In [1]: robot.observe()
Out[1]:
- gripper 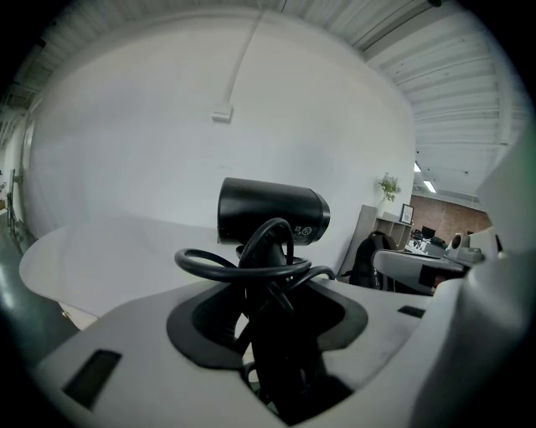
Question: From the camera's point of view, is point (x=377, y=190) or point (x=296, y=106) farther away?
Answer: point (x=377, y=190)

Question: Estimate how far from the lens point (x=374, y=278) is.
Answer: 24.0 inches

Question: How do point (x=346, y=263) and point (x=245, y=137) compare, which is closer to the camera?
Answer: point (x=245, y=137)

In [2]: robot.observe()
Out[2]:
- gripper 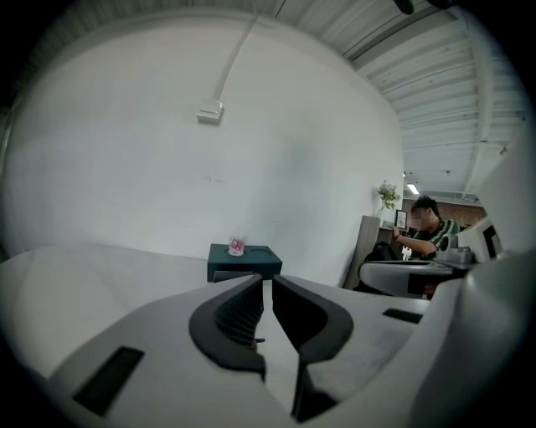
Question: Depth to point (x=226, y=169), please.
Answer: 17.6 inches

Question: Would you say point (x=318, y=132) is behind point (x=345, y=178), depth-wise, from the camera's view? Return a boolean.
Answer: false

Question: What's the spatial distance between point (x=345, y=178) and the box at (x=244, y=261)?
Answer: 27.9 inches

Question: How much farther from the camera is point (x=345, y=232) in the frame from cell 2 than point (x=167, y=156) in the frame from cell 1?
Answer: 10.0 inches

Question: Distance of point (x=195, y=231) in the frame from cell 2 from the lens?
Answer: 17.2 inches

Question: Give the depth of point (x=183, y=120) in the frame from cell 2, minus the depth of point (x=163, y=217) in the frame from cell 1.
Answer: -7.0 inches

